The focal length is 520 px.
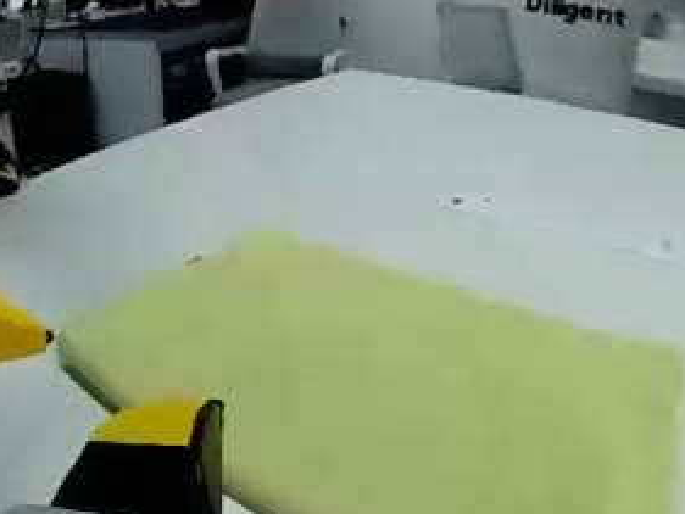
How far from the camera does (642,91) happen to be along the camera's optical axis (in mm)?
2034

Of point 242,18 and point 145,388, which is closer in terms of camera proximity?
point 145,388

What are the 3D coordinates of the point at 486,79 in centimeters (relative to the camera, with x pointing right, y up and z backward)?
(56.5, 70.9, -190.9)

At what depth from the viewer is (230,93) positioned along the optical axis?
7.048ft

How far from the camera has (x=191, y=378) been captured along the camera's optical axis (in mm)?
304

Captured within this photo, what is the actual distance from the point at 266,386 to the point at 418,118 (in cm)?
62.6

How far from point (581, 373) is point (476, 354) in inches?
2.73

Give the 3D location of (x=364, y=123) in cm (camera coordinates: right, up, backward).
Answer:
(3.2, 20.8, -78.6)

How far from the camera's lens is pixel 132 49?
1.986 metres

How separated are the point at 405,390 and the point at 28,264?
346mm

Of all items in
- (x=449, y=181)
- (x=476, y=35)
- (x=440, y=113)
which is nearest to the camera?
(x=449, y=181)

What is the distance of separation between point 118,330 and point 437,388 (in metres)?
0.217

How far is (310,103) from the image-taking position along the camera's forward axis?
34.51 inches

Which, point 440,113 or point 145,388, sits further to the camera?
point 440,113

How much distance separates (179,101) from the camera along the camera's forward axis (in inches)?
84.49

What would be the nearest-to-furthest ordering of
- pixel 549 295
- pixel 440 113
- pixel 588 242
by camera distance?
pixel 549 295
pixel 588 242
pixel 440 113

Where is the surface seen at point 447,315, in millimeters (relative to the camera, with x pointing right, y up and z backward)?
(73, -42, -359)

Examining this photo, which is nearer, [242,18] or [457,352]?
[457,352]

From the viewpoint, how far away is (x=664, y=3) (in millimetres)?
1912

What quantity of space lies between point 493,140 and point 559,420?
0.547 m

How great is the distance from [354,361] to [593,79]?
2.514m

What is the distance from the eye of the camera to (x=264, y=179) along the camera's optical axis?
58.2 centimetres

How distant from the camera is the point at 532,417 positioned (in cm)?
27.2
